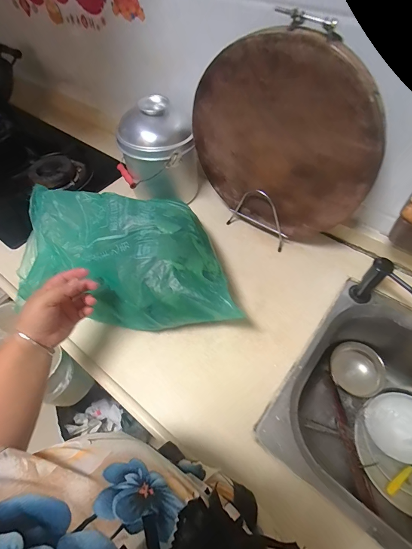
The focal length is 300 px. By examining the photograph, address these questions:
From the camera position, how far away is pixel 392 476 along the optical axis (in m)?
0.58

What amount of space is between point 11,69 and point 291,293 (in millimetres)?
1368

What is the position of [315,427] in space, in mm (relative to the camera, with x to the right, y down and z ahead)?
(232, 326, 629)

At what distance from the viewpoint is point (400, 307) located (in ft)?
2.02

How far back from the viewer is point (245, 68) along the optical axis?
49.9 centimetres

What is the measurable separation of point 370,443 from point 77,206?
2.587ft

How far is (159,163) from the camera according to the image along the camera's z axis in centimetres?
67.5

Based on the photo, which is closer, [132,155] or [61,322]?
[61,322]

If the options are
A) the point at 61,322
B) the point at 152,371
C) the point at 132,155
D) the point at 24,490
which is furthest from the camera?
the point at 132,155

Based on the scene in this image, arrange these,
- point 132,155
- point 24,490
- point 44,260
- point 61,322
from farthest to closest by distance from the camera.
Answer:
point 132,155, point 44,260, point 61,322, point 24,490

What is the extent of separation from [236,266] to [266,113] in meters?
0.32

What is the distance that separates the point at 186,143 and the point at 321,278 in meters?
0.43

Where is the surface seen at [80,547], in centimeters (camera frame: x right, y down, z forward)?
(-8.1, 17.8, 19.2)

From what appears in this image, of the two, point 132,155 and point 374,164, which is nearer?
point 374,164

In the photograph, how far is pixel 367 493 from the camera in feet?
1.88

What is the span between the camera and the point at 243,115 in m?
0.55

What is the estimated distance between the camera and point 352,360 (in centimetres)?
70.1

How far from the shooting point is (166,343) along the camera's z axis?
577 millimetres

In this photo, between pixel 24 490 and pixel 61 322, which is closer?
pixel 24 490

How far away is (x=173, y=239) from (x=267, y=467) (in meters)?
0.40

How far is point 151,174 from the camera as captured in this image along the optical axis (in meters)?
0.71

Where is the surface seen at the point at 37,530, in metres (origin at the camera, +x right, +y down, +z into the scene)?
(-0.109, 0.166, 0.192)

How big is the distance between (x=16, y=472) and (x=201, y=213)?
653 mm
